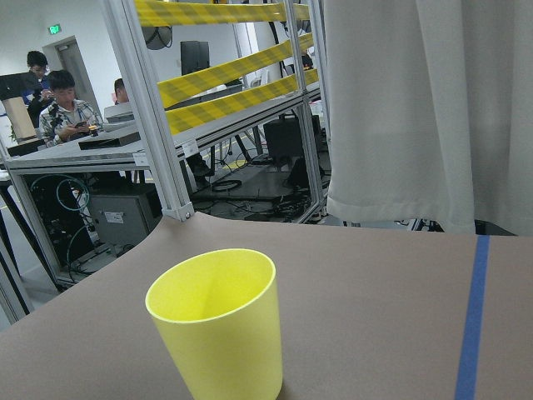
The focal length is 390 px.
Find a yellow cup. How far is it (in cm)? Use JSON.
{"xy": [211, 306], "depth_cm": 27.4}
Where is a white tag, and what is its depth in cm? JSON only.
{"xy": [189, 146], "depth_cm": 149.6}
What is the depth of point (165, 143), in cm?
53.2
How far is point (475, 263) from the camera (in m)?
0.345
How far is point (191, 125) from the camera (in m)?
1.557
